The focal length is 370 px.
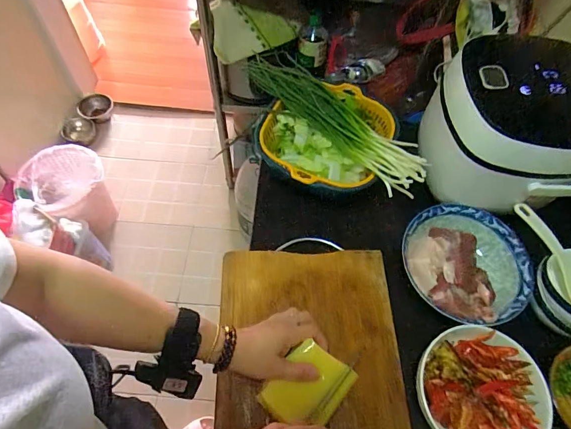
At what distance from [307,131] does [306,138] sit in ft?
0.038

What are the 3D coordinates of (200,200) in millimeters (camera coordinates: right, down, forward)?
(-341, -54, 1491)

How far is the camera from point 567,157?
0.457 metres

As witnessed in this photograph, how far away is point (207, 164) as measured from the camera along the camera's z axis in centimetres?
156.0

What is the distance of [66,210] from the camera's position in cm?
117.4

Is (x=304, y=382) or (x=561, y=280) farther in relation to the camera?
(x=561, y=280)

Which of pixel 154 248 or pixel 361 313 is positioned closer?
pixel 361 313

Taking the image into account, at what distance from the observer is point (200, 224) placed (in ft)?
4.680

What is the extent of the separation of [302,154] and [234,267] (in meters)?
0.216

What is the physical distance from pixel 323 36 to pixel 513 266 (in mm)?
719

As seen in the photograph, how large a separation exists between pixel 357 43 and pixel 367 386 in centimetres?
84.3

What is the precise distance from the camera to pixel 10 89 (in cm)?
155.9

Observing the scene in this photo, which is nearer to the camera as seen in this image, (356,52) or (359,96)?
(359,96)

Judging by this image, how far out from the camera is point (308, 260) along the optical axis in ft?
1.787

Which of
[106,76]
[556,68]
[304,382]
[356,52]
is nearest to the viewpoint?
[304,382]

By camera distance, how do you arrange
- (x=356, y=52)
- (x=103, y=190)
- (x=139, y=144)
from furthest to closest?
1. (x=139, y=144)
2. (x=103, y=190)
3. (x=356, y=52)

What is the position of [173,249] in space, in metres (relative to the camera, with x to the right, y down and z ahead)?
(-0.417, 0.132, 1.378)

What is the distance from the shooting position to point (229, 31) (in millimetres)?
971

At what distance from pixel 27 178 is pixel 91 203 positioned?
200 mm

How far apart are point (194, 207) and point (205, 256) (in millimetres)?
219

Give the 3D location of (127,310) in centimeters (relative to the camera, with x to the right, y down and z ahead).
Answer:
(-15.9, 9.6, 36.9)

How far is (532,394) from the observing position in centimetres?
43.8

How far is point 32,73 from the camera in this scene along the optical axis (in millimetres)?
1541
